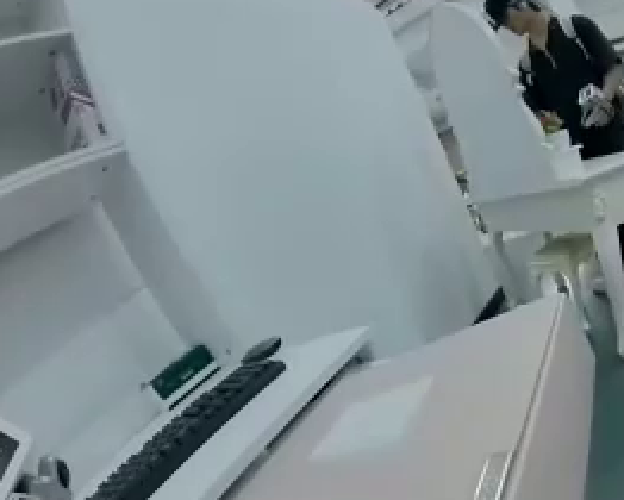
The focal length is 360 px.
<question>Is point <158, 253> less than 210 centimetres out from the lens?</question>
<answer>Yes</answer>
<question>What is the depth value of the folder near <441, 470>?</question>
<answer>10.7 centimetres</answer>
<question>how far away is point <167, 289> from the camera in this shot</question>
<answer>89.7 centimetres</answer>
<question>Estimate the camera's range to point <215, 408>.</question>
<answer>49.5 centimetres</answer>
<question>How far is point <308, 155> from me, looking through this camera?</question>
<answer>127.9 centimetres</answer>
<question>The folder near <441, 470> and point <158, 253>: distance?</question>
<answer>84.2 centimetres</answer>
